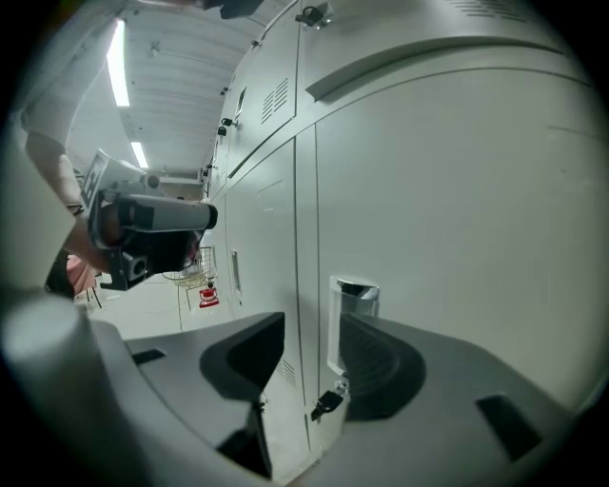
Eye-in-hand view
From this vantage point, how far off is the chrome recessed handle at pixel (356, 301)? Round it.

I'd estimate 11 cm.

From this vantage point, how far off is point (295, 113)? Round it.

I'd estimate 14 cm.

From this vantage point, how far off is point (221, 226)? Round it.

I'd estimate 39 cm.

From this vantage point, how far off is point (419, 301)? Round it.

I'd estimate 7 cm.

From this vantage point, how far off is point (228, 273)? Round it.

I'd estimate 37 cm.

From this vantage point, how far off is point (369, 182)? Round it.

I'd estimate 9 cm.

